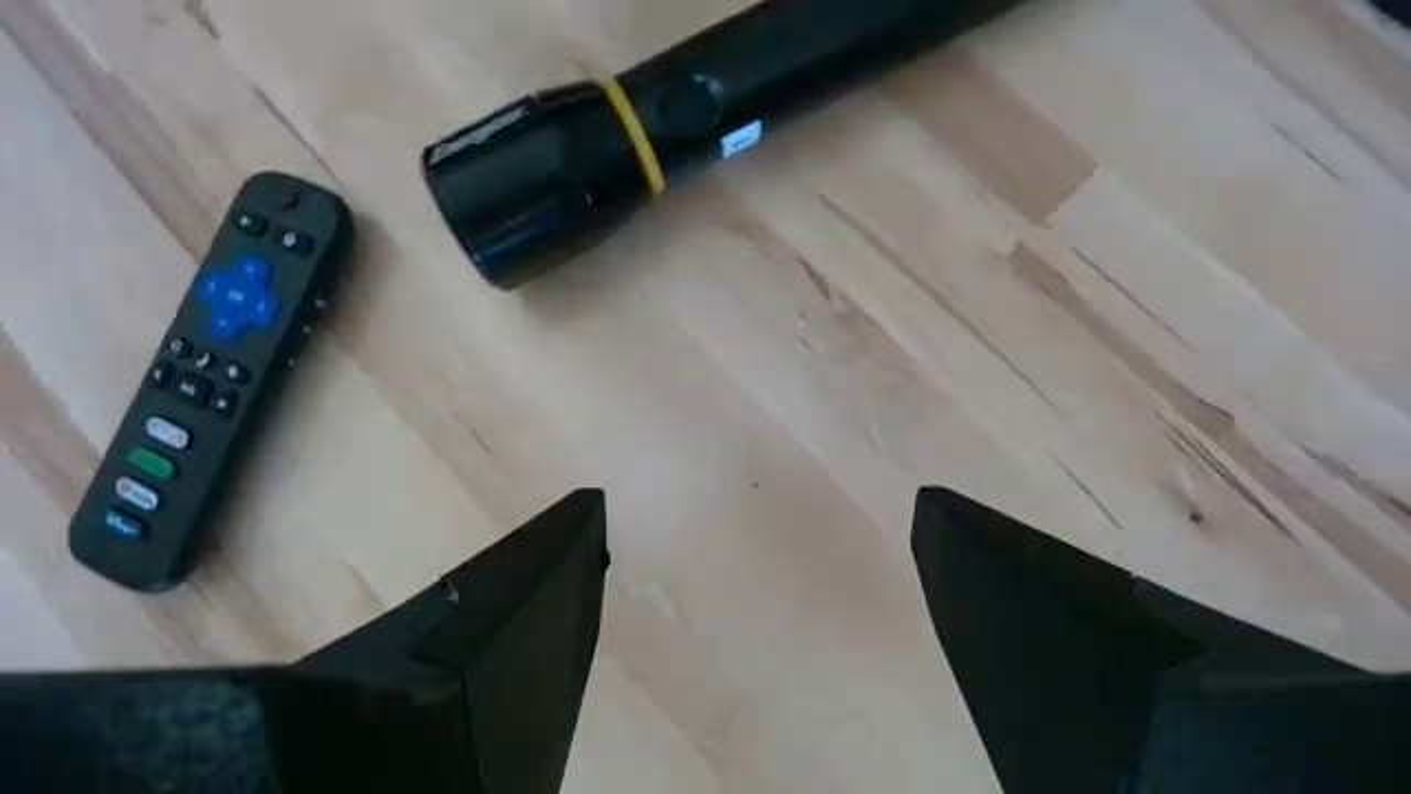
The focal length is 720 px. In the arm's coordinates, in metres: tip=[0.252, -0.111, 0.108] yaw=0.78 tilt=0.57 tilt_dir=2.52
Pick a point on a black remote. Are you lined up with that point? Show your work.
Black remote: at (267, 279)
Going straight down, the gripper lands at: (775, 534)
Offset right in the image ≈ -0.160 m
Offset up in the image ≈ 0.079 m
Image right, in the arm's axes = (cos(yaw), sin(yaw)) = (cos(0.78), sin(0.78)) = (0.711, 0.703)
Image up, in the arm's axes = (-sin(yaw), cos(yaw)) = (-0.703, 0.711)
Move = offset right × image right + offset up × image up = -0.160 × (0.711, 0.703) + 0.079 × (-0.703, 0.711) = (-0.169, -0.056) m
New position = tip + move = (0.252, -0.111) + (-0.169, -0.056) = (0.083, -0.167) m
Distance to move = √((-0.169)² + (-0.056)²) = 0.178 m
Lined up (within 0.02 m)? 0.178 ≥ 0.02, so no
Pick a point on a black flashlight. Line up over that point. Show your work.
Black flashlight: at (545, 173)
Going straight down, the gripper lands at: (775, 534)
Offset right in the image ≈ -0.062 m
Offset up in the image ≈ 0.098 m
Image right, in the arm's axes = (cos(yaw), sin(yaw)) = (cos(0.78), sin(0.78)) = (0.711, 0.703)
Image up, in the arm's axes = (-sin(yaw), cos(yaw)) = (-0.703, 0.711)
Move = offset right × image right + offset up × image up = -0.062 × (0.711, 0.703) + 0.098 × (-0.703, 0.711) = (-0.113, 0.026) m
New position = tip + move = (0.252, -0.111) + (-0.113, 0.026) = (0.139, -0.085) m
Distance to move = √((-0.113)² + 0.026²) = 0.116 m
Already lined up (within 0.02 m)? 0.116 ≥ 0.02, so no
